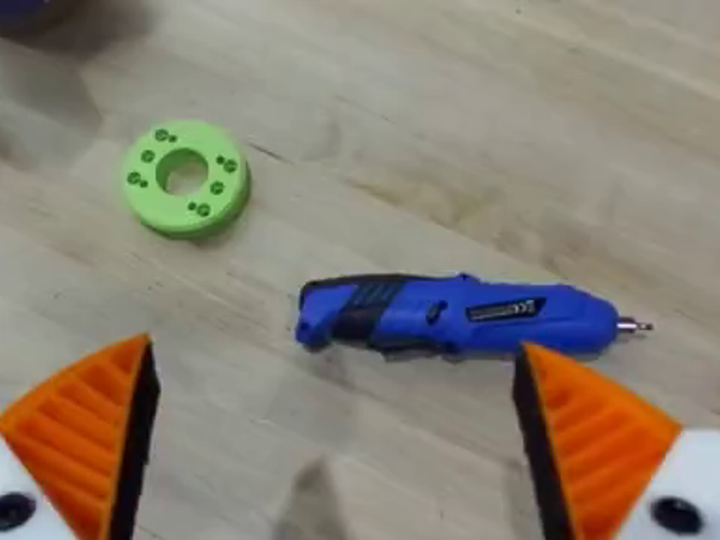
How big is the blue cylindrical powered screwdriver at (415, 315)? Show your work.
Actual size ≈ 20.1 cm
Opposite edges: (300, 315), (621, 315)
Size in the image = 621 - 300 = 321 px
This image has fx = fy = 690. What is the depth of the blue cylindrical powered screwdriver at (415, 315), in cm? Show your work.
Depth = focal length * actual size / size in the image = 690 * 20.1 / 321 = 43.2 cm
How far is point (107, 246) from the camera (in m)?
0.495
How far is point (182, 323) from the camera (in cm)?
47.7
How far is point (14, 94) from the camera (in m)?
0.534
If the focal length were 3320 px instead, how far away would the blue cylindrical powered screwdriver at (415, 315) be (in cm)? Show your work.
Depth = focal length * actual size / size in the image = 3320 * 20.1 / 321 = 207.9 cm
